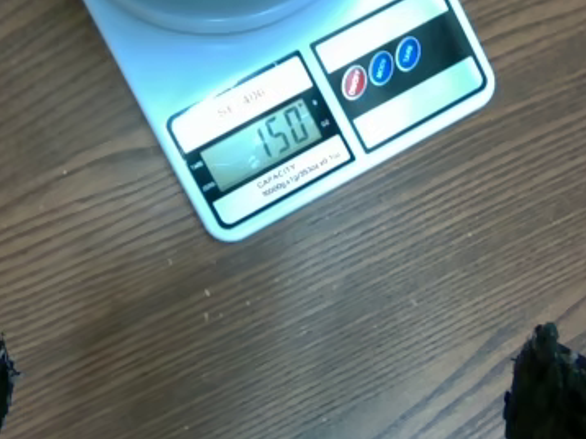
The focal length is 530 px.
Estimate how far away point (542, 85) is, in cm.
26.5
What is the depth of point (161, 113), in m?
0.23
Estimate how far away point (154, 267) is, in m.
0.25
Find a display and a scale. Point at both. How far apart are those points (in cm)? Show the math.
Display: pixel (280, 133), depth ~ 23.7 cm
Scale: pixel (295, 81), depth ~ 23.7 cm
Gap in the image plane ~ 2.4 cm
Depth gap = 23.7 - 23.7 = 0.0 cm
Straight-line distance = sqrt(gap in the image plane**2 + depth gap**2) = sqrt(2.4**2 + 0.0**2) = 2.4 cm
